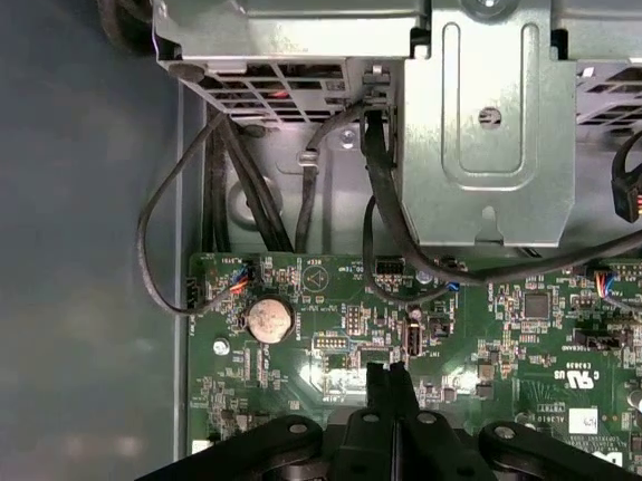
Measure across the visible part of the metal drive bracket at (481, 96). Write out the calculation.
Real size ~ 4.8 cm
Endpoints: (404, 95), (574, 98)
Size in pixels = sqrt((574 - 404)**2 + (98 - 95)**2) = 170 px
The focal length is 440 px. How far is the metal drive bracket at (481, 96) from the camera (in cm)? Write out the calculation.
Distance = focal length * real size / size in pixels = 440 * 4.8 / 170 = 12.4 cm
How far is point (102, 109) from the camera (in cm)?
14.7
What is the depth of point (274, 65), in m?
0.137
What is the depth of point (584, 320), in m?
0.206
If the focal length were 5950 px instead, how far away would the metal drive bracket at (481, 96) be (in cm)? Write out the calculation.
Distance = focal length * real size / size in pixels = 5950 * 4.8 / 170 = 168.0 cm
